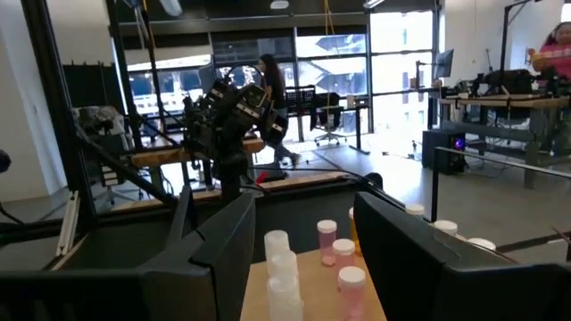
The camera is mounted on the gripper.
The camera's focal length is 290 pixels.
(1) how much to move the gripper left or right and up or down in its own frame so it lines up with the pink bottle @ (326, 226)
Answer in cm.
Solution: Move 5 cm to the right and 18 cm down.
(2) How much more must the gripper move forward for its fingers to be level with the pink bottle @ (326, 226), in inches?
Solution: 10 in.
